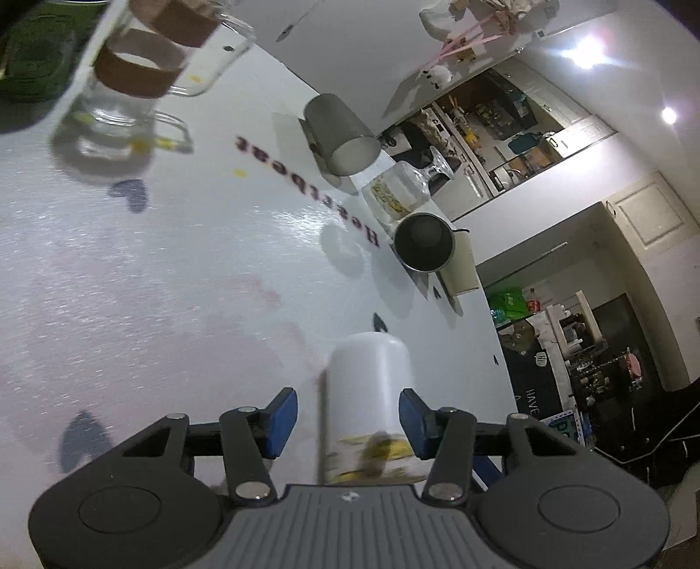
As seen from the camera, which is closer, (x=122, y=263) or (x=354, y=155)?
(x=122, y=263)

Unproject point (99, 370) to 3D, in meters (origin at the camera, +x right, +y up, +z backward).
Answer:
(-0.113, -0.023, -0.115)

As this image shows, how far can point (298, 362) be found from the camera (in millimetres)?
218

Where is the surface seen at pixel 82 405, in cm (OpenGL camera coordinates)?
(-11.5, -3.7, -10.3)

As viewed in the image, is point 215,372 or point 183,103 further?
point 183,103

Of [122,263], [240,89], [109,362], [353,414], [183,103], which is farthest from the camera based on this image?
[240,89]

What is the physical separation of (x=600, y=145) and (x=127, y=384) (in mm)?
2403

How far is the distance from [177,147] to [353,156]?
8.91 inches

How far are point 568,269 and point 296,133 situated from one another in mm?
2136

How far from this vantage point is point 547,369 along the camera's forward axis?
4.714 feet

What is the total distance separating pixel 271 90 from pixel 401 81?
0.855 metres

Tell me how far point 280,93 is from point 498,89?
2.979 m

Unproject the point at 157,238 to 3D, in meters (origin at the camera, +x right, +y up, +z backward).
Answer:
(-0.114, 0.048, -0.166)

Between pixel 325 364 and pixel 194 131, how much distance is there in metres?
0.223

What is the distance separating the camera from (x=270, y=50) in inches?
31.44

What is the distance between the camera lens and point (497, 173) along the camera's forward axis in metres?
1.962

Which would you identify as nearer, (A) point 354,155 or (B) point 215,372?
(B) point 215,372

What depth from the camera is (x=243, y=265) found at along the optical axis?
21.3 centimetres

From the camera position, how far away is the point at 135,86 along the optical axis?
0.136 metres

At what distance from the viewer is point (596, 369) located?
129.6 centimetres

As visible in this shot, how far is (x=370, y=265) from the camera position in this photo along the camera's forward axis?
14.06 inches

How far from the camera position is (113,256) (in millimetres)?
139

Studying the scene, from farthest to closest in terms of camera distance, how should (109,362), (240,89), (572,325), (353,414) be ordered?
(572,325) → (240,89) → (353,414) → (109,362)
